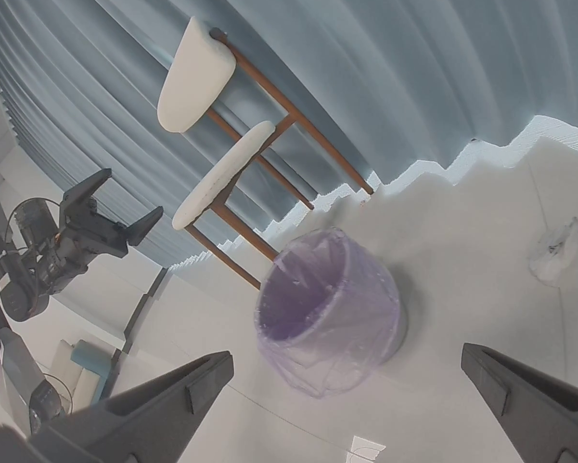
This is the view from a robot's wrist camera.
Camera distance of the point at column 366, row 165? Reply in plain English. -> Roughly 838 millimetres from the viewpoint.
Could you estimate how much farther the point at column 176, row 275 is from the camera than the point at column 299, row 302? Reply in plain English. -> Roughly 2344 millimetres farther from the camera.
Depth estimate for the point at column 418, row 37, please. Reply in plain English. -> Maybe 443 millimetres.
